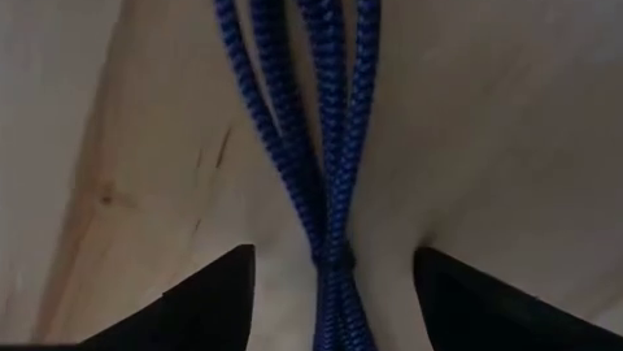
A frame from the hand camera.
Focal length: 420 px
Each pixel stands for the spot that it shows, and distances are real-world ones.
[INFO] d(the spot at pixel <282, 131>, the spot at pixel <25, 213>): 7 cm
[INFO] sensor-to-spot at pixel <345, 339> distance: 11 cm
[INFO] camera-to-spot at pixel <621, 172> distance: 9 cm
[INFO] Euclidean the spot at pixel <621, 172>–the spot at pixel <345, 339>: 8 cm
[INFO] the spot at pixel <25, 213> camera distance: 11 cm
